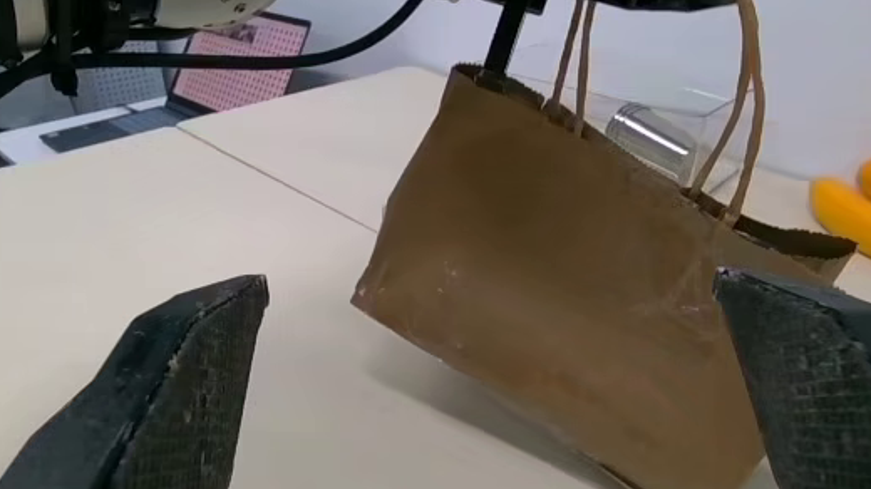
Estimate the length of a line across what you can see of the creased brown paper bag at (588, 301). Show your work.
True size ≈ 12.6 cm
Endpoints: (533, 417), (651, 171)
Size in pixels = √((651 − 533)² + (417 − 171)²) = 273 px
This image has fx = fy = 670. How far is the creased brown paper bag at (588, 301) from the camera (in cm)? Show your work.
Distance from the camera = focal length × true size / size in pixels = 670 × 12.6 / 273 = 30.9 cm
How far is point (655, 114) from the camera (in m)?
0.648
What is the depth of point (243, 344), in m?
0.092
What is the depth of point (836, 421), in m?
0.073
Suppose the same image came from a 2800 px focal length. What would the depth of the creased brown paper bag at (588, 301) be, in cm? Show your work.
Distance from the camera = focal length × true size / size in pixels = 2800 × 12.6 / 273 = 129.2 cm
